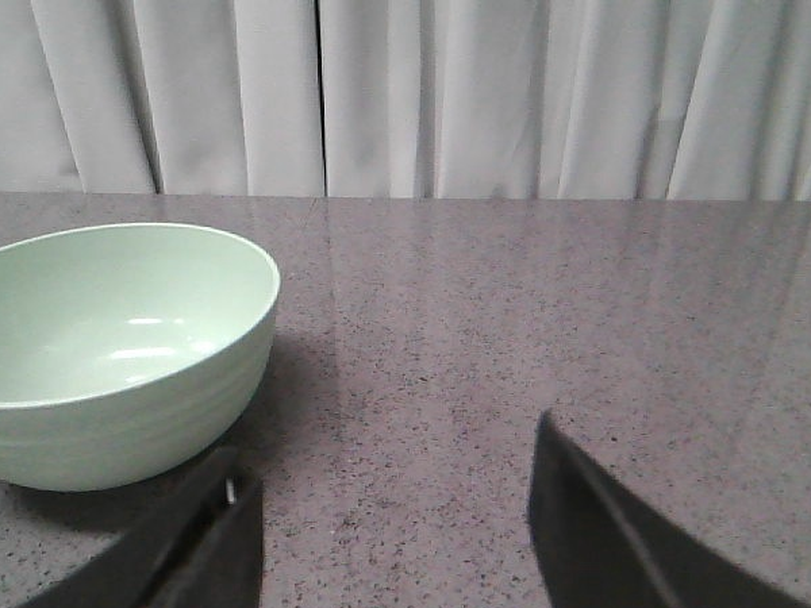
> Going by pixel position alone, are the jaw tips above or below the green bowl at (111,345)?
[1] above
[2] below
2
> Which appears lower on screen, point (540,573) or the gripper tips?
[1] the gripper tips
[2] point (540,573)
2
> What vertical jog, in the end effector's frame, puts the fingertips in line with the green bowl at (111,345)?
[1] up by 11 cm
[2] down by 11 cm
2
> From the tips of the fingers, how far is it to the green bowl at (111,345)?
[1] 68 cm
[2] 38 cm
2
